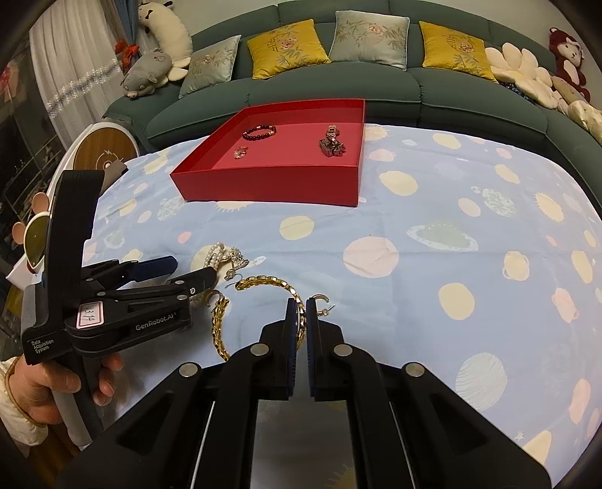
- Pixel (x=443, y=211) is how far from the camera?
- 213 mm
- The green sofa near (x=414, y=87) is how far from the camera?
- 663 mm
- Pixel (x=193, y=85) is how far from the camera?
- 1087 mm
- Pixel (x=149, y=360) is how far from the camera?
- 159 mm
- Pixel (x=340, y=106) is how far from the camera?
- 360 mm
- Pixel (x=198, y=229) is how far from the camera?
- 260 mm
